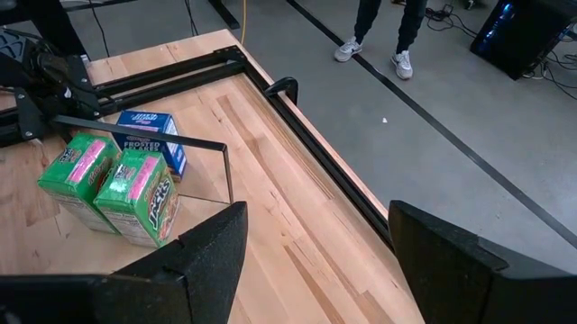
Question: distance camera the point at column 433, row 171
[metres]
Answer: 1.63 m

Question: I'd like the distance from the camera to the point at column 402, row 192. [metres]
Answer: 1.53 m

Question: What's the length of the vector from the point at column 90, row 44 to the point at column 336, row 131 (metres)?
Answer: 1.83 m

Question: Tell me how far it is between the point at column 176, row 34 and the point at column 297, row 25. [metres]
Answer: 0.95 m

Question: Which one is deeper in the image, the point at column 237, row 25 or the point at column 336, row 131?
Answer: The point at column 237, row 25

Question: In three-dimensional space, how far apart are the point at column 237, row 25 and the point at column 433, row 171 (metres)?
Answer: 1.81 m

Question: Range to the point at column 90, row 44 (metres)?
Answer: 2.04 m

